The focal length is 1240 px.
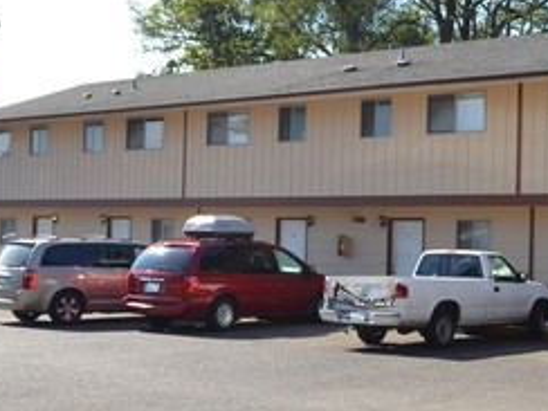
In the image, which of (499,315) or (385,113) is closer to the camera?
(499,315)

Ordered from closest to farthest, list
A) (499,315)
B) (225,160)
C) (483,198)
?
(499,315)
(483,198)
(225,160)

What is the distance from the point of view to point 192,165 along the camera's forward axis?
3251 cm

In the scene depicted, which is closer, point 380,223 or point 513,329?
point 513,329

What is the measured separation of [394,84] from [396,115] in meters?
1.04

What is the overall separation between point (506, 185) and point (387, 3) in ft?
80.4

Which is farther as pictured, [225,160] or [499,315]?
[225,160]

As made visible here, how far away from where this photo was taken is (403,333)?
73.2 ft

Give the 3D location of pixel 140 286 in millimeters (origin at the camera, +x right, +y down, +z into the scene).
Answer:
(-2537, 1537, 23606)

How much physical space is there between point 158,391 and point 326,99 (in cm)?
1606

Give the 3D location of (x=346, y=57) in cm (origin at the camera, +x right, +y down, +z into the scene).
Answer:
(197, -400, 3346)

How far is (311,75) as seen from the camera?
103 ft

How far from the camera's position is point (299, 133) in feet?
99.0

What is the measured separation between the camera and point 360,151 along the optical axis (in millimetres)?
28606

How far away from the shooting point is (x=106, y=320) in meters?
26.7

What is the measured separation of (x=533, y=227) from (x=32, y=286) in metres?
10.4

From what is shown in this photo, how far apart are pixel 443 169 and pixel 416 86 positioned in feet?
6.24

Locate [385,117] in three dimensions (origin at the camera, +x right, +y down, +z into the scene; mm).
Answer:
(2550, -2006, 28369)

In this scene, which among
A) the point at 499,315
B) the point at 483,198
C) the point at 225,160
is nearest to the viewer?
the point at 499,315

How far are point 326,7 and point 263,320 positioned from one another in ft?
81.9

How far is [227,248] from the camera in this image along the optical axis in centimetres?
2411

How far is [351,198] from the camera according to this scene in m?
28.5

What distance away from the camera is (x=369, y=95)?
1124 inches
